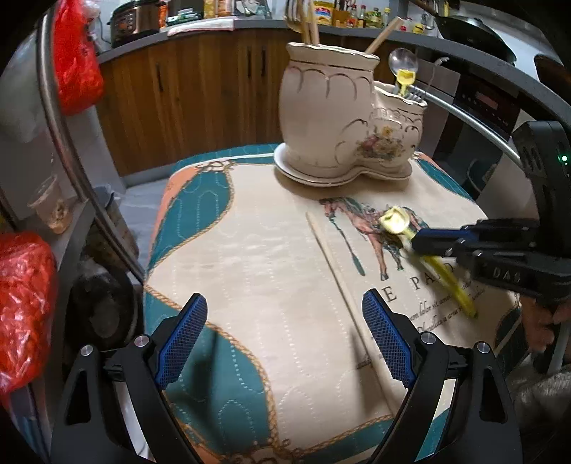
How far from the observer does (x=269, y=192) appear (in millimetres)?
229

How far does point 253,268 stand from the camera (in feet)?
0.556

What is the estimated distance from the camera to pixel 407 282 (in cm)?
16.7

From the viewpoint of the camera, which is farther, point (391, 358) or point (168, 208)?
point (168, 208)

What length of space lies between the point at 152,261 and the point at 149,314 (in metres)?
0.051

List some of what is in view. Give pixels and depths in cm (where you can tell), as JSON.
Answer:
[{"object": "metal spoon", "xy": [403, 60]}, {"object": "quilted cream-and-teal table mat", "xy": [249, 257], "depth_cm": 17.6}, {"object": "translucent yellow plastic spoon", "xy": [394, 220], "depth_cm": 18.4}, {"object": "single pale wooden chopstick", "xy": [335, 271], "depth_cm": 17.2}]

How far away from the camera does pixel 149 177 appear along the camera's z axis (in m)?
1.020

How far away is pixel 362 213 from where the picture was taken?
8.60 inches

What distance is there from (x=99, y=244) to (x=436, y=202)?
2.841ft

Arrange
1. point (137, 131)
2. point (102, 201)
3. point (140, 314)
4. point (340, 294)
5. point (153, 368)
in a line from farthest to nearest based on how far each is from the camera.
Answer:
point (137, 131), point (102, 201), point (140, 314), point (340, 294), point (153, 368)

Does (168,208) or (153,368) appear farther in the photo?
(168,208)

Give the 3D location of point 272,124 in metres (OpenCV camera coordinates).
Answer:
(-0.067, -0.564, 1.006)

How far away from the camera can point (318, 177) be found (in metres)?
0.221

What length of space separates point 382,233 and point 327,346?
0.405ft

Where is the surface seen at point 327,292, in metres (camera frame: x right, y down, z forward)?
(0.031, 0.042, 0.160)

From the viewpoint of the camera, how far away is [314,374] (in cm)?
12.0

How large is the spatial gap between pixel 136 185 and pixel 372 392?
1347mm

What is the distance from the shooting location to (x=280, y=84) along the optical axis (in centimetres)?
84.7
